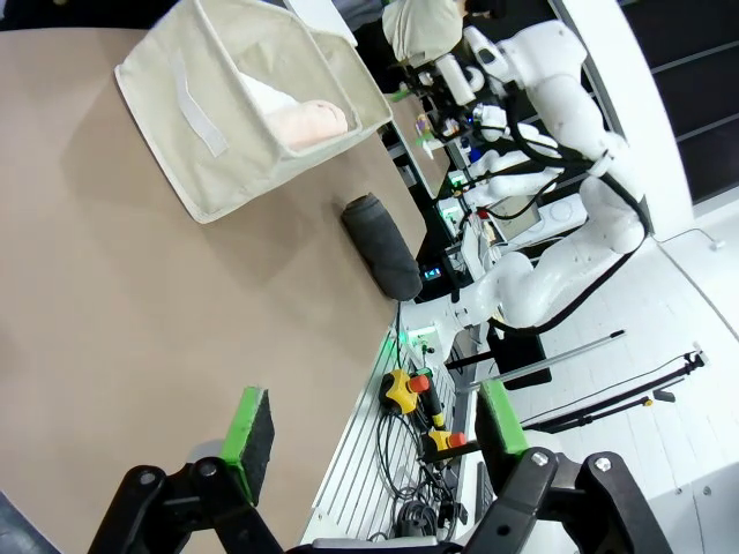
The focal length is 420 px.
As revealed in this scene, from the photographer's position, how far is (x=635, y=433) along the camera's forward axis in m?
2.158

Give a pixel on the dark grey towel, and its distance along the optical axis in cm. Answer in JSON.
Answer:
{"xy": [380, 245], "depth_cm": 72.6}

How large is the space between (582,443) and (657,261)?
2.173 metres

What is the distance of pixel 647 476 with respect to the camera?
1.856 m

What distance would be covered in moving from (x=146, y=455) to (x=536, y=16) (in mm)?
4742

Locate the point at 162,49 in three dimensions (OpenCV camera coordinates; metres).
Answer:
(-0.210, -0.239, 0.343)

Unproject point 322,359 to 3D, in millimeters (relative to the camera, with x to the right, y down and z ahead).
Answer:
(-60, 97, 531)

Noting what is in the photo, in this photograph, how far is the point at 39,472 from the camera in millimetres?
192

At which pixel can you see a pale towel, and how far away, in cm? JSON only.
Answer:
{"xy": [301, 115], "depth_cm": 48.1}

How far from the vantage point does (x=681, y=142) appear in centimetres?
336.4

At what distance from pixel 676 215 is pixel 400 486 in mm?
4419

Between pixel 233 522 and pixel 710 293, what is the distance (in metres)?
3.802

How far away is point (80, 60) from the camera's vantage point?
1.056ft

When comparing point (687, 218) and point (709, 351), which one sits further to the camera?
point (687, 218)

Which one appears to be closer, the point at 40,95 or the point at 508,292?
the point at 40,95

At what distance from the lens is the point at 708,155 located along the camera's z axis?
129.44 inches

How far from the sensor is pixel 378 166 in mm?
1046

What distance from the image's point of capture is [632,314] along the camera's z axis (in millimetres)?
3091
